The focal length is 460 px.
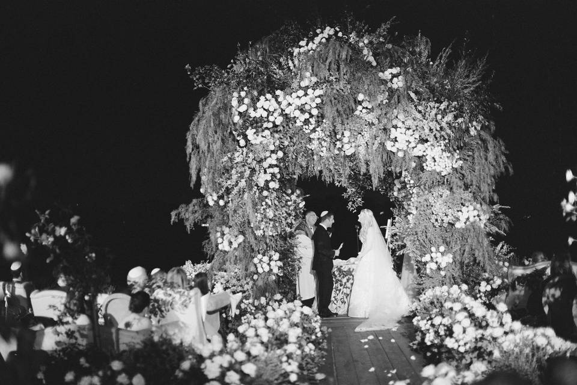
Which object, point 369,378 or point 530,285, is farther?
point 530,285

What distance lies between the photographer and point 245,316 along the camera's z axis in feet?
19.4

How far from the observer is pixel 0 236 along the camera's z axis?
12.0ft

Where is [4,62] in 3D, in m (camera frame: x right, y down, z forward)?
(-4.38, -2.01, 7.15)

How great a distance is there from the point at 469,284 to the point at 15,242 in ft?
18.3

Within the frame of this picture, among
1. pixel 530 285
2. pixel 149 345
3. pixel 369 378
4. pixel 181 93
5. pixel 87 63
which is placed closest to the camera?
pixel 149 345

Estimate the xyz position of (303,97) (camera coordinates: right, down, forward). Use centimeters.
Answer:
(20, -129, 625)

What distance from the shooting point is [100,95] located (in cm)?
1101

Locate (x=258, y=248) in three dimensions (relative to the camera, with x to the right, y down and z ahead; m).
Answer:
(-0.42, 0.76, 6.36)

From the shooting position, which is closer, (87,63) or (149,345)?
(149,345)

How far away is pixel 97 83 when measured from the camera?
34.4 feet

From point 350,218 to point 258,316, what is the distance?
1061 cm

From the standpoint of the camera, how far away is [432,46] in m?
7.26

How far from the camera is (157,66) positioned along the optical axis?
420 inches

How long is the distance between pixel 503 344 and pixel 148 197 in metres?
11.5

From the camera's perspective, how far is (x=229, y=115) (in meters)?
6.36

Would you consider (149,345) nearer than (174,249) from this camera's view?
Yes

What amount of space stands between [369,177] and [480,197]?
2.54 meters

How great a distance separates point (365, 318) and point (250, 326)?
2.76 metres

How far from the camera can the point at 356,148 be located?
6527 mm

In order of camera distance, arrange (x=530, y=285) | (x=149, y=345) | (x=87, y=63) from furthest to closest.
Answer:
(x=87, y=63) > (x=530, y=285) > (x=149, y=345)

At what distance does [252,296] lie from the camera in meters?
6.29

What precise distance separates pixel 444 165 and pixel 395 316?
2.53 meters
